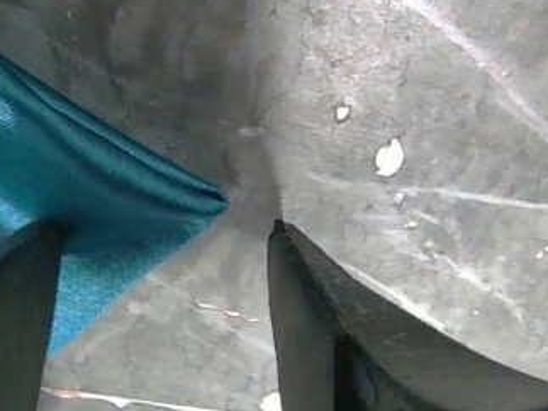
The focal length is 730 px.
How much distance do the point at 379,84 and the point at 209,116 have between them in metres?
0.032

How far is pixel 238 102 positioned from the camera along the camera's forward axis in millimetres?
136

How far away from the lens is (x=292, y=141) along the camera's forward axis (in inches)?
5.62

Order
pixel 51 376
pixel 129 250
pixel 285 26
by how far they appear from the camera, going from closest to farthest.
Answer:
pixel 285 26 → pixel 129 250 → pixel 51 376

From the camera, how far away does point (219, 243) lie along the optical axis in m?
0.157

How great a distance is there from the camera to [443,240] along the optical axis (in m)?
0.164

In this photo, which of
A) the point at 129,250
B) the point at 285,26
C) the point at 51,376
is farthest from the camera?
the point at 51,376

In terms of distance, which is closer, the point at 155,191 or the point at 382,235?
the point at 155,191

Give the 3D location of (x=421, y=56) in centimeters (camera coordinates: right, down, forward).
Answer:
(2.6, -2.7, 13.5)

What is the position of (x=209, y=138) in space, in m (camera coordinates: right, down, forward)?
(-0.013, -0.013, 0.140)

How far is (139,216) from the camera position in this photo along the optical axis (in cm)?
14.2

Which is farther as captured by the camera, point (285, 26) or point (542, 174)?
point (542, 174)

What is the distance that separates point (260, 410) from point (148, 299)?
0.050 metres

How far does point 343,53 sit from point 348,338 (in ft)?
0.201

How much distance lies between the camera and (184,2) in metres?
0.122

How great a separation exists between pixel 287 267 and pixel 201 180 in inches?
1.31

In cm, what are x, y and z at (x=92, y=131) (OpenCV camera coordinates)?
(-3.3, -1.3, 13.1)

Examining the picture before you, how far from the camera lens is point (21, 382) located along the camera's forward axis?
116 mm

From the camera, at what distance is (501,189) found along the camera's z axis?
0.157m

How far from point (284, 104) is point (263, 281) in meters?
0.045

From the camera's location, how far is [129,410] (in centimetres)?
18.8

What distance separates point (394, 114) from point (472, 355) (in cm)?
6.4

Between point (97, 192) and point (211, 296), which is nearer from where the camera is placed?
point (97, 192)
